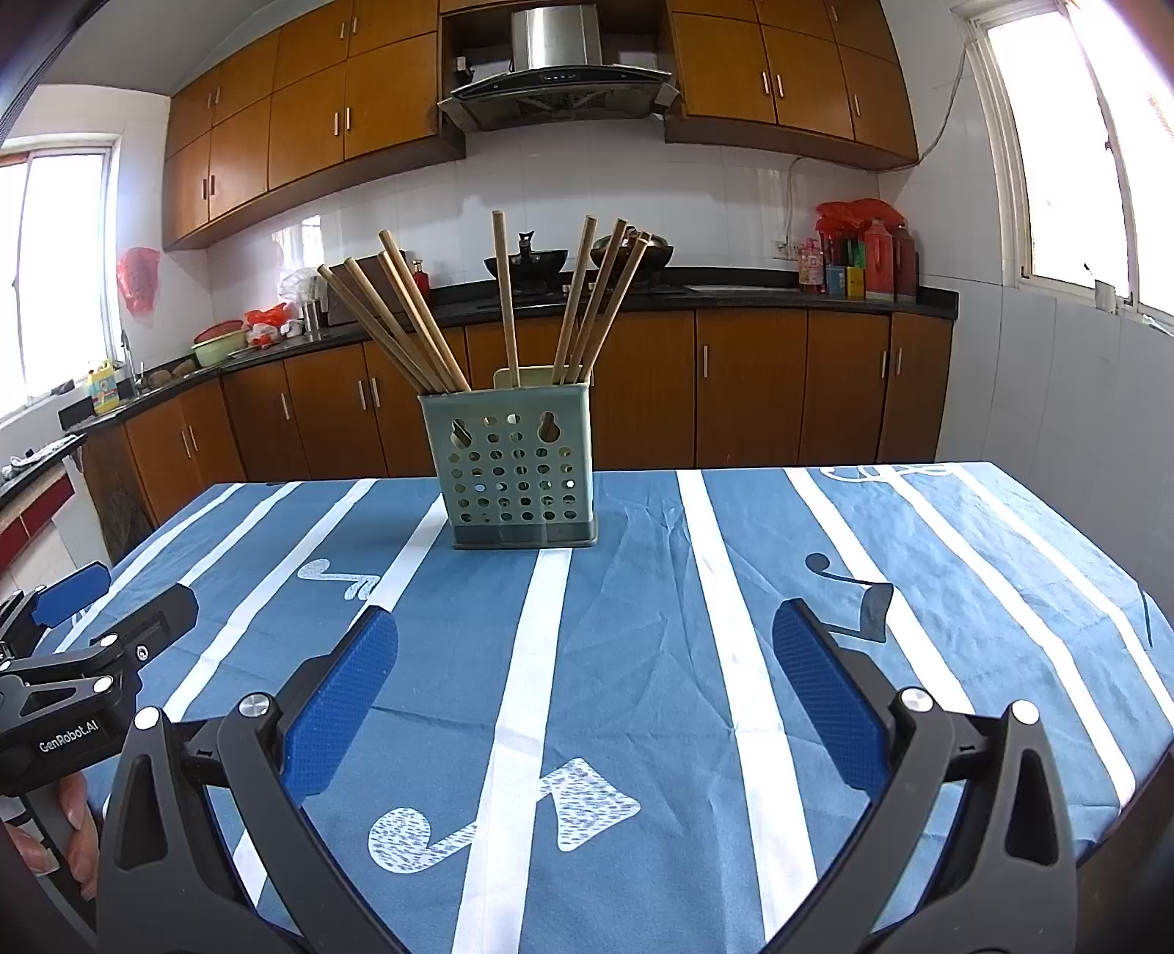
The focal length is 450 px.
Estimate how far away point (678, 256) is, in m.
1.839
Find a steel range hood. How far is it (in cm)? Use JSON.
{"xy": [605, 91], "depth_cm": 126.3}
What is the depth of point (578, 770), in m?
0.201
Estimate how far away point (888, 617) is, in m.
0.272
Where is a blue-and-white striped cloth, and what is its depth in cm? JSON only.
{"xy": [613, 680], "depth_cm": 25.8}
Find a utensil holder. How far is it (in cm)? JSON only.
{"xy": [511, 452], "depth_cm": 35.8}
